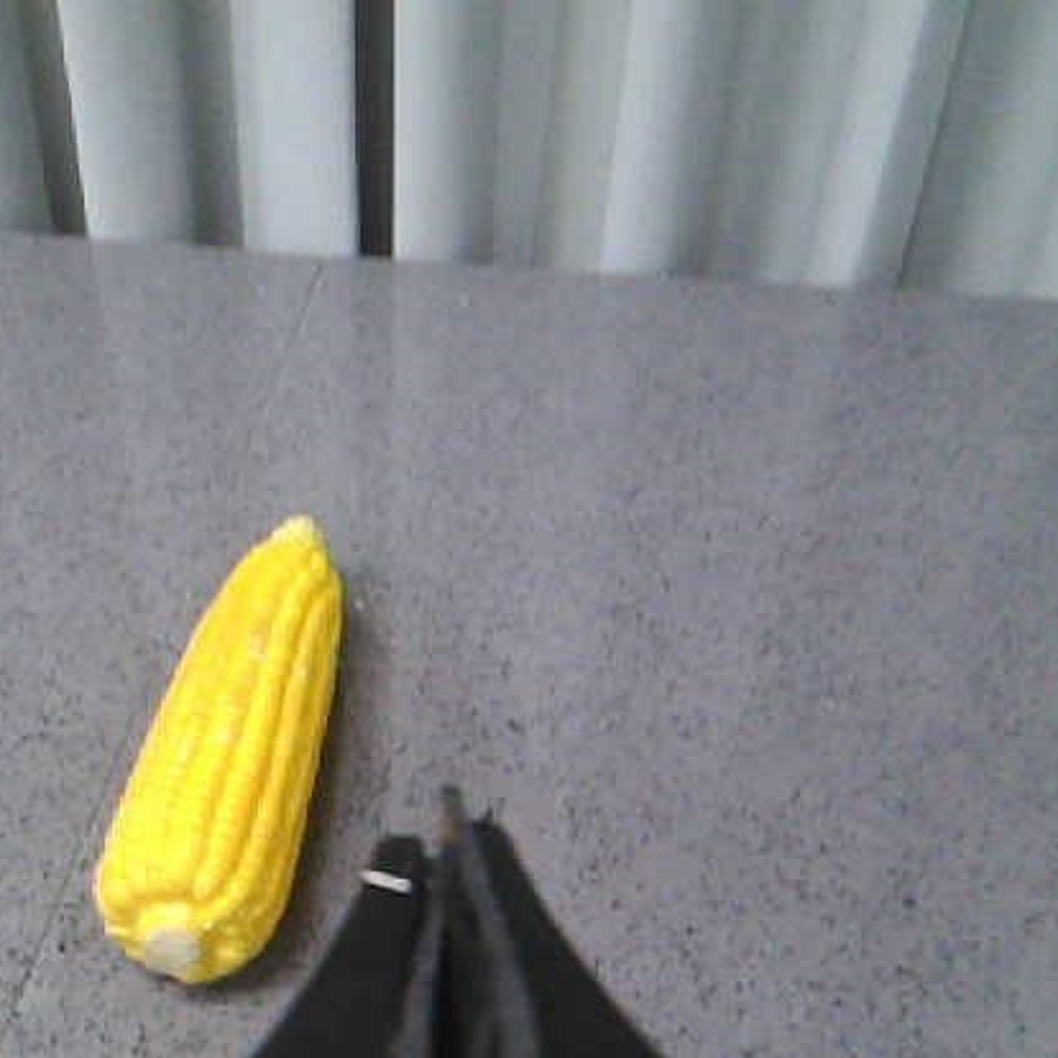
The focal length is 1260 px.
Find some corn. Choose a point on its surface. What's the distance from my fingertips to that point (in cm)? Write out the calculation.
Where the fingertips would meet: at (455, 929), depth ≈ 11.7 cm
Corn: at (208, 829), depth ≈ 31.2 cm
Forward = object depth - fingertip depth = 31.2 - 11.7 = 19.5 cm
Right of the fingertips ≈ -5.6 cm
Down from the fingertips ≈ 2.9 cm
Distance = √(forward² + right² + down²) = √(19.5² + (-5.6)² + 2.9²) = 20.5 cm
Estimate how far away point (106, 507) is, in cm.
50.4
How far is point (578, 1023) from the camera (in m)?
0.081
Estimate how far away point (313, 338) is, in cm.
62.1
